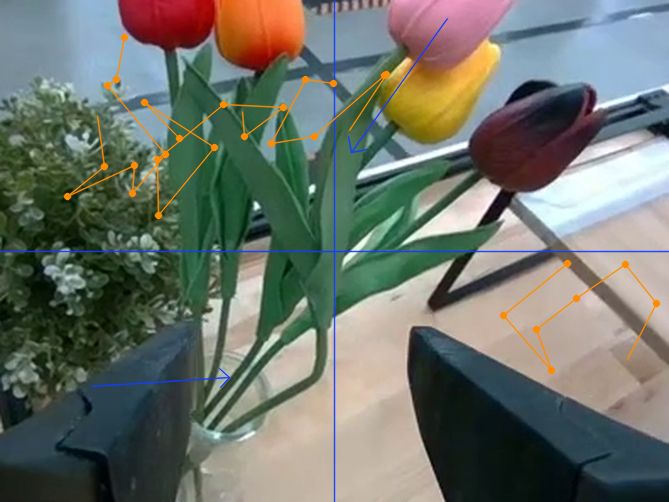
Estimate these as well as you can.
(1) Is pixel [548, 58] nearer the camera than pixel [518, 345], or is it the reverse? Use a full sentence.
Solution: When pixel [548, 58] and pixel [518, 345] are compared by distance to the camera, the closer is pixel [518, 345].
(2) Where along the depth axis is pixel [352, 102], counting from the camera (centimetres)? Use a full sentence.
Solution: In this image, the depth of pixel [352, 102] is roughly 19.6 cm.
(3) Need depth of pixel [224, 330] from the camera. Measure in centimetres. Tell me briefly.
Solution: Measured from the camera, pixel [224, 330] is 25.7 cm away.
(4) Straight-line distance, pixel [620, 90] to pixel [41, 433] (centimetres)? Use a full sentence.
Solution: A straight line from pixel [620, 90] to pixel [41, 433] would be 320.1 cm long.
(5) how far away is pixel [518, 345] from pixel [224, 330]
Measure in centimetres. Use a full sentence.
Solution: Measured point to point, pixel [224, 330] and pixel [518, 345] are 33.6 cm apart.
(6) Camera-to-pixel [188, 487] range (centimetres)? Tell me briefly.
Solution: Pixel [188, 487] appears at a camera distance of 31.4 cm.
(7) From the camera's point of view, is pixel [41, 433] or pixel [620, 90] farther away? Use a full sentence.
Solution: Of pixel [620, 90] and pixel [41, 433], the more remote from the camera is pixel [620, 90].
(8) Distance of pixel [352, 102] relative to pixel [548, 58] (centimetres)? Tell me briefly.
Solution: The 3D distance between pixel [548, 58] and pixel [352, 102] comes to 299.9 cm.
